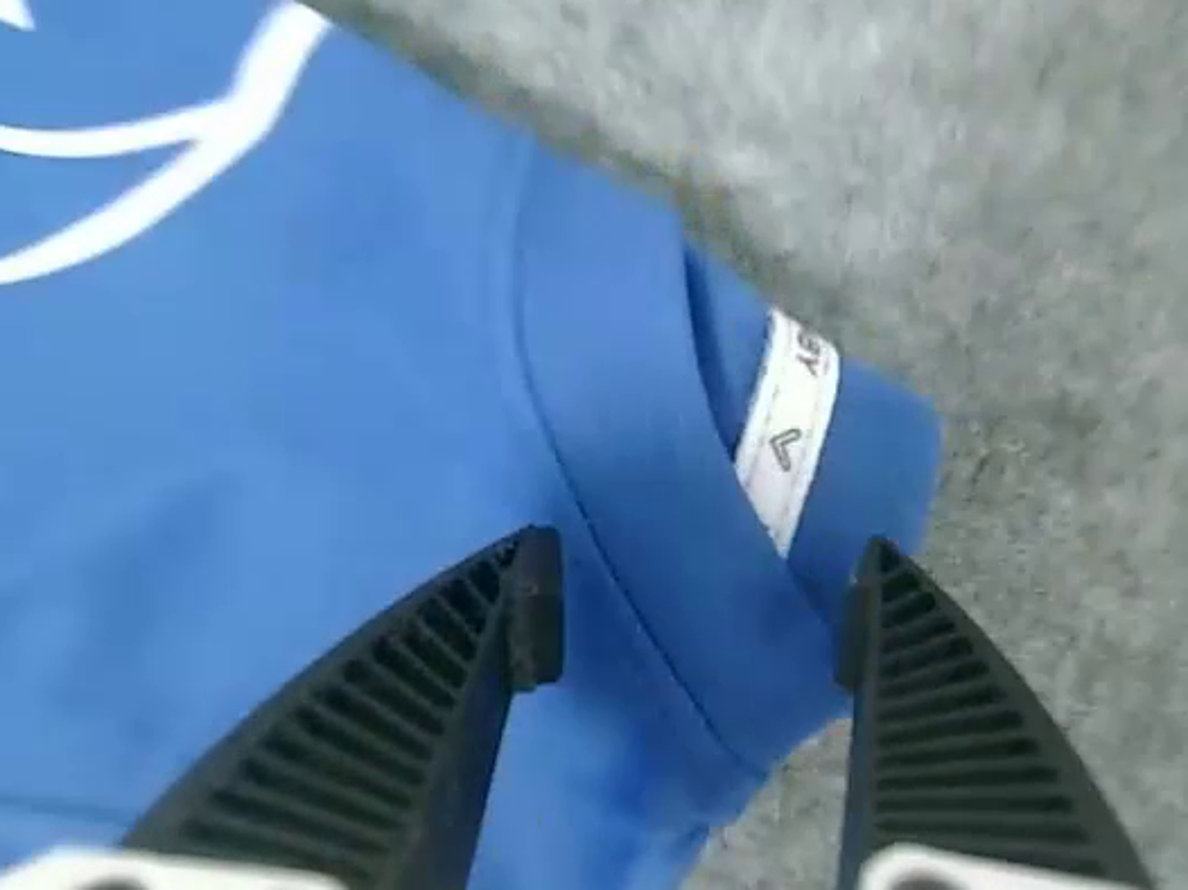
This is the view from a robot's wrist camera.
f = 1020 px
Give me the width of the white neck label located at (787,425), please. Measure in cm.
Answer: 1.1 centimetres.
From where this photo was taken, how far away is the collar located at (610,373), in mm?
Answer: 134 millimetres.
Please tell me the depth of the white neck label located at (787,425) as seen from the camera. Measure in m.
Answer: 0.136 metres.
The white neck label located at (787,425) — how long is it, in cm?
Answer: 2.6 centimetres.
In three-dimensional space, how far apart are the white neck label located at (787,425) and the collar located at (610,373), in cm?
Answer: 2.5 centimetres.
